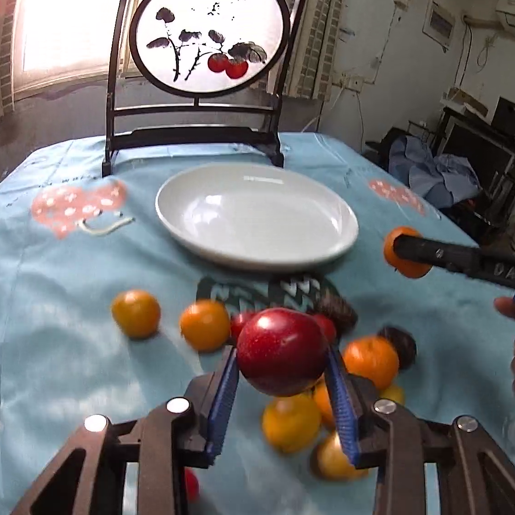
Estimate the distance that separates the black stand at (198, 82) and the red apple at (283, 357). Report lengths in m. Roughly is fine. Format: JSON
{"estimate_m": 0.54}
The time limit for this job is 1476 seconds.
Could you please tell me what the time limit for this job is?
1476 seconds
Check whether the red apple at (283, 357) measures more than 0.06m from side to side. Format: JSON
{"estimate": false}
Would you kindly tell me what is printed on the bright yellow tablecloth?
The tablecloth is actually light blue, with pinkish spotted shapes on it.
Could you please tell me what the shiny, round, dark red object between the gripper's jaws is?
It looks like a red apple.
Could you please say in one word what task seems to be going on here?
Sorting
